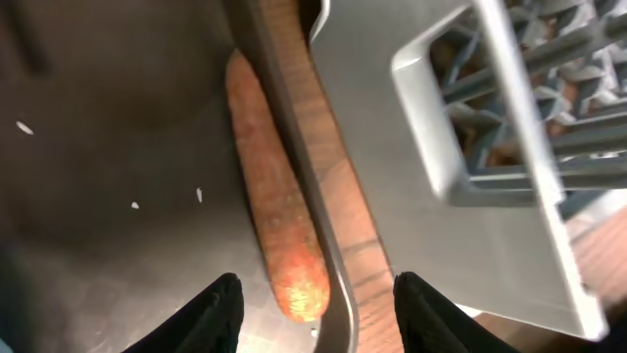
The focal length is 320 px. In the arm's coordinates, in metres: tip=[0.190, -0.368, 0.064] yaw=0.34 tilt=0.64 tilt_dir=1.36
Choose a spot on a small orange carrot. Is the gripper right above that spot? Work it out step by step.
Small orange carrot: at (279, 226)
Going straight down, the gripper lands at: (274, 261)
Gap right in the picture ~ 0.002 m
Gap up in the picture ~ 0.016 m
Picture right, in the arm's axes = (cos(yaw), sin(yaw)) = (cos(0.34), sin(0.34)) = (0.943, 0.333)
Picture up, in the arm's axes = (-sin(yaw), cos(yaw)) = (-0.333, 0.943)
Move = gap right * picture right + gap up * picture up = 0.002 * (0.943, 0.333) + 0.016 * (-0.333, 0.943) = (-0.003, 0.016) m
New position = tip + move = (0.190, -0.368) + (-0.003, 0.016) = (0.187, -0.352) m
Length of the move = sqrt((-0.003)**2 + 0.016**2) = 0.016 m
Lined up (within 0.02 m)? 0.016 < 0.02, so yes
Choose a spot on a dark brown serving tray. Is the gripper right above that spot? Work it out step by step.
Dark brown serving tray: at (117, 147)
Going straight down, the gripper lands at: (274, 261)
Gap right in the picture ~ -0.067 m
Gap up in the picture ~ 0.050 m
Picture right, in the arm's axes = (cos(yaw), sin(yaw)) = (cos(0.34), sin(0.34)) = (0.943, 0.333)
Picture up, in the arm's axes = (-sin(yaw), cos(yaw)) = (-0.333, 0.943)
Move = gap right * picture right + gap up * picture up = -0.067 * (0.943, 0.333) + 0.050 * (-0.333, 0.943) = (-0.080, 0.025) m
New position = tip + move = (0.190, -0.368) + (-0.080, 0.025) = (0.110, -0.343) m
Length of the move = sqrt((-0.080)**2 + 0.025**2) = 0.084 m
Lined up (within 0.02 m)? 0.084 >= 0.02, so no
